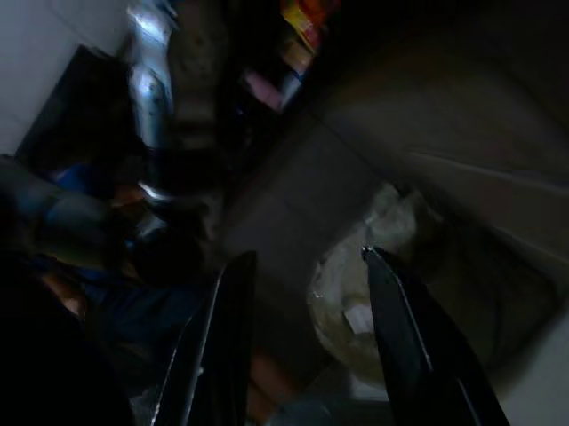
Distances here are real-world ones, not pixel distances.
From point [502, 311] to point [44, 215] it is 37 inches.
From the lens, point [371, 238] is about 34 inches away.
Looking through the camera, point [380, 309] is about 4 inches away.
